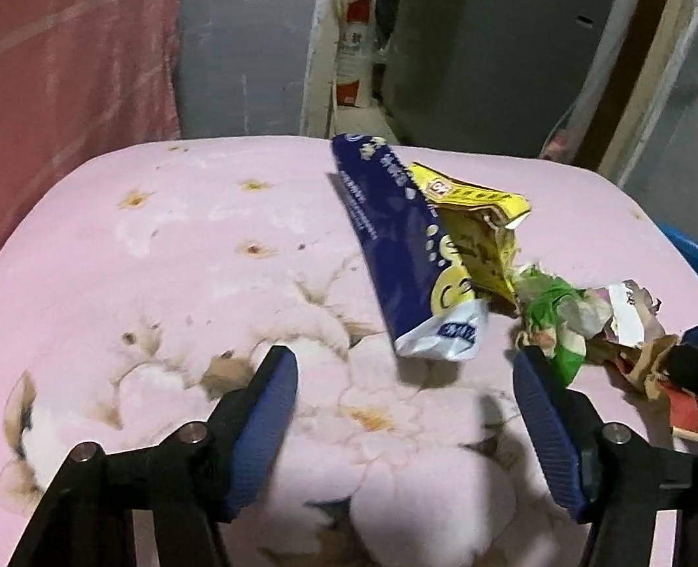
(1) the camera and point <638, 358> less than 0.33 m apart? Return a boolean.
Solution: True
(2) the camera and point <236, 452> less than 0.03 m apart? Return a boolean.
Solution: False
(3) the camera and point <162, 418> less than 0.2 m apart? Return a boolean.
Solution: True
(4) the camera and point <319, 337> less than 0.07 m apart? Return a boolean.
Solution: False
(5) the camera and point <400, 142> less than 0.6 m apart? Return a boolean.
Solution: False
